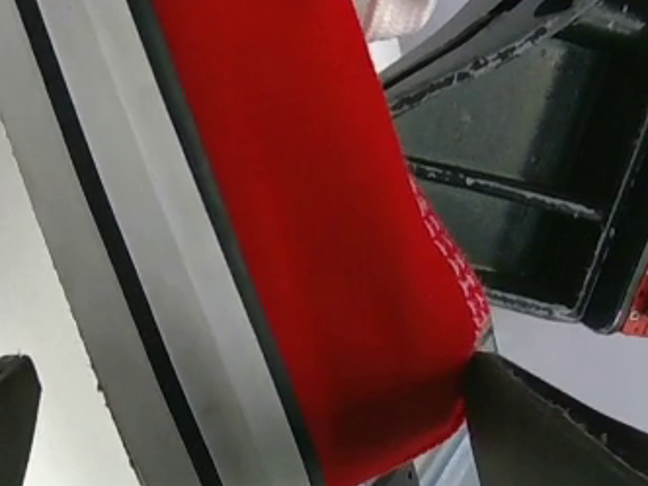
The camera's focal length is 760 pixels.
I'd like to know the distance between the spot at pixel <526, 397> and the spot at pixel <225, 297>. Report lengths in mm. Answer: Somewhere around 49mm.
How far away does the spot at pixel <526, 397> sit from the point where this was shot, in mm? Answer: The camera is 120mm from the spot at pixel <526, 397>.
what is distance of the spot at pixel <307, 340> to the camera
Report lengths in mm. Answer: Approximately 126mm.
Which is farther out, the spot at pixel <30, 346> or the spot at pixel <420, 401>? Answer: My answer is the spot at pixel <30, 346>.
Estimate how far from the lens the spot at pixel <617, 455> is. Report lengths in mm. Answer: Around 96mm.
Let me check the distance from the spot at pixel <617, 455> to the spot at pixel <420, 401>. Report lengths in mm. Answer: roughly 43mm
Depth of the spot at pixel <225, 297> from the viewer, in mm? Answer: 119mm.
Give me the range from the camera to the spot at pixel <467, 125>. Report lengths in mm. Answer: Roughly 168mm.
